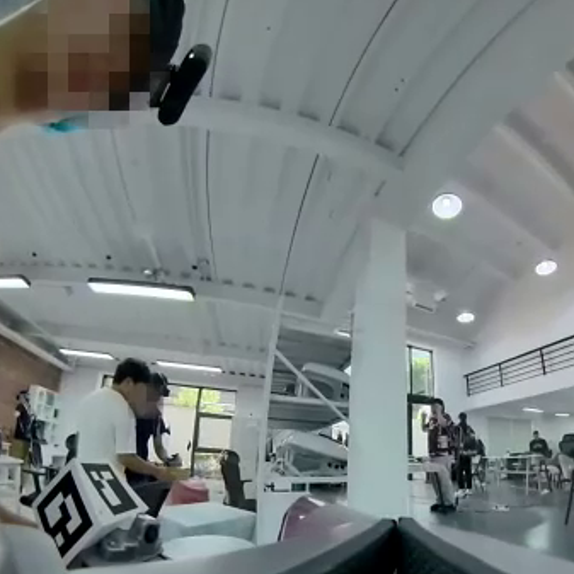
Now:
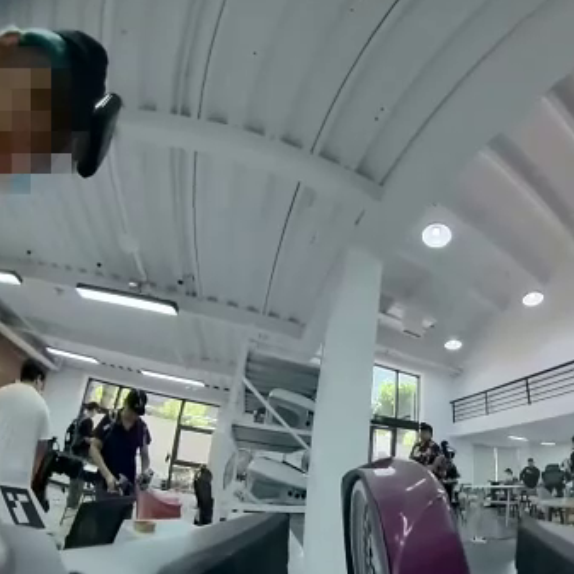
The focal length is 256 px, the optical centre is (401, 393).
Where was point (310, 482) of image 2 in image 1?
[350, 453]
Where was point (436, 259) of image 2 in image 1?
[447, 231]
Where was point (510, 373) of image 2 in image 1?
[523, 345]
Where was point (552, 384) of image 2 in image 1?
[567, 354]
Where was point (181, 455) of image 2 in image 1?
[202, 442]
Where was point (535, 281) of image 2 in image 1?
[547, 250]
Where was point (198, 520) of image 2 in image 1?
[228, 502]
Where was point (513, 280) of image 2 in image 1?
[525, 250]
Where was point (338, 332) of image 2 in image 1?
[369, 303]
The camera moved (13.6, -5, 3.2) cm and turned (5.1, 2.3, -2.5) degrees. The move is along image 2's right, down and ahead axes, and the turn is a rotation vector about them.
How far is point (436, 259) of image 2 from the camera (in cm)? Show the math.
Same point in image 1: (447, 231)
Lens distortion: too large to triangulate
Estimated depth ≈ 590.8 cm
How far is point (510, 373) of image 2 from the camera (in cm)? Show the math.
Same point in image 1: (523, 345)
Lens distortion: too large to triangulate
Estimated depth ≈ 723.9 cm
